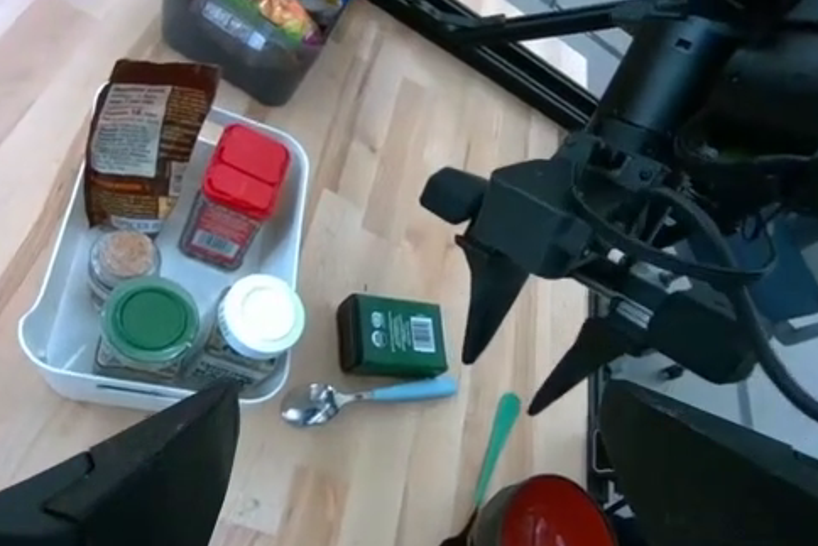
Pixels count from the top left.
From the camera's perspective, if the gripper moves sideways to knock the red-lidded jar aside, is the gripper side closest to the red-lidded jar its right or left? Left.
Relative to the gripper, which way, right or left in the camera view, is the red-lidded jar's sideways misalignment? Left.
Would nudging the camera rightward bring the white tray seen at 59,322 closer to the middle of the view? No.
